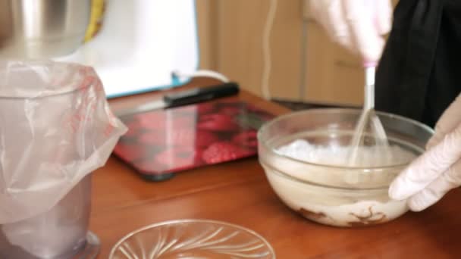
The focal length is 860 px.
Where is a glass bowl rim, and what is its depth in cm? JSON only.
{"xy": [333, 111], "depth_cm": 113.3}
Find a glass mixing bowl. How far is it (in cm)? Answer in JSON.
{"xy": [332, 179], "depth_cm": 98.3}
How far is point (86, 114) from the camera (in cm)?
91.2
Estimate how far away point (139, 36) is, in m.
1.439
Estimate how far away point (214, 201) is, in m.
1.064
